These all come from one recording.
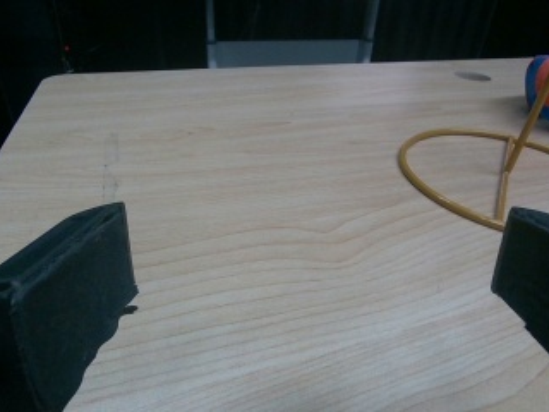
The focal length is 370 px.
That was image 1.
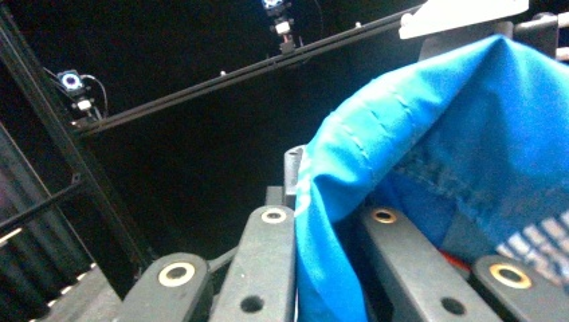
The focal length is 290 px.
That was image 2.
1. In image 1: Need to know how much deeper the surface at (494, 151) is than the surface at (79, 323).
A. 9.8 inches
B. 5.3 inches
A
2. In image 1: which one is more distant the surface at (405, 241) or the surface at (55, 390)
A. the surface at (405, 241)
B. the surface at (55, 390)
A
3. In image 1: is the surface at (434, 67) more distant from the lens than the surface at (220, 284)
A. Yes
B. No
A
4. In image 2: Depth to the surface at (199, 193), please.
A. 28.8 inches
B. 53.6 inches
B
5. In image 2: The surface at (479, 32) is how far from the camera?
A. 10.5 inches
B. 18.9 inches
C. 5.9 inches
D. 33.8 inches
C
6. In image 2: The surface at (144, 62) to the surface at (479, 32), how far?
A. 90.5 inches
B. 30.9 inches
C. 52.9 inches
C
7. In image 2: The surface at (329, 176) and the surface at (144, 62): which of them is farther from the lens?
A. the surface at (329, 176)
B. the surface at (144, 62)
B
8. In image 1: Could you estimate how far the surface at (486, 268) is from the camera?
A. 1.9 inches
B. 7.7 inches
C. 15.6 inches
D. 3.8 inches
B
